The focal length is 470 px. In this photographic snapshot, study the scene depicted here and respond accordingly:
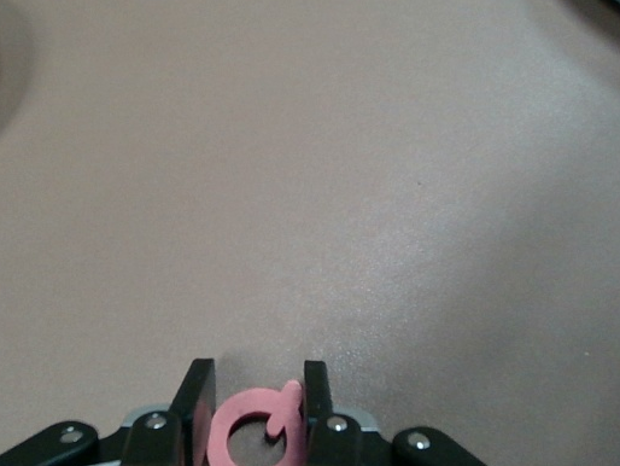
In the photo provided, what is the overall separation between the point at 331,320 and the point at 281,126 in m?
0.100

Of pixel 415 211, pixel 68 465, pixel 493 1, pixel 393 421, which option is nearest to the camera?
pixel 68 465

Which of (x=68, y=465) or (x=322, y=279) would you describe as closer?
(x=68, y=465)

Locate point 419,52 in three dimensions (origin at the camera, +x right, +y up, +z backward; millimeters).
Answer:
(59, 99, -256)

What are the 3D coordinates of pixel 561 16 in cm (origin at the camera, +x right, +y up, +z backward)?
(14.7, 12.7, -27.7)

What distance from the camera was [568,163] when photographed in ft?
0.721

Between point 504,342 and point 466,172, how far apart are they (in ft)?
0.258

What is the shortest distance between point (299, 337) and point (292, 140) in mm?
95

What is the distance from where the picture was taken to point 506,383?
0.167 meters

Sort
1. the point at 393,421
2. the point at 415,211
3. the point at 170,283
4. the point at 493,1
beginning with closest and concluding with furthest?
the point at 393,421 → the point at 170,283 → the point at 415,211 → the point at 493,1

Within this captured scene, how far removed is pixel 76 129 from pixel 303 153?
11.0 cm

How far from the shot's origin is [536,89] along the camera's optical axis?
244 millimetres

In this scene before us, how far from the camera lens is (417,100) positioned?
0.237 m

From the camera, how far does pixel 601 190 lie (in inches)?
8.37

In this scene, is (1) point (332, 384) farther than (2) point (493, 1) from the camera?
No

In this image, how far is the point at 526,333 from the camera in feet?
0.580

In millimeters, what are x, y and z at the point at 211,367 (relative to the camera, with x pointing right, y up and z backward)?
(-33, -45, -155)

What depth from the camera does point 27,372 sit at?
160 millimetres

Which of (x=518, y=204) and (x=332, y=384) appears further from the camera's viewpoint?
(x=518, y=204)

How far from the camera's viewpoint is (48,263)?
182 mm

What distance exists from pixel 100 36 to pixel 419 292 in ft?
0.720

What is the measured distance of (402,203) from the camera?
205 mm

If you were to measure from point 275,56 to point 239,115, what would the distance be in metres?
0.047
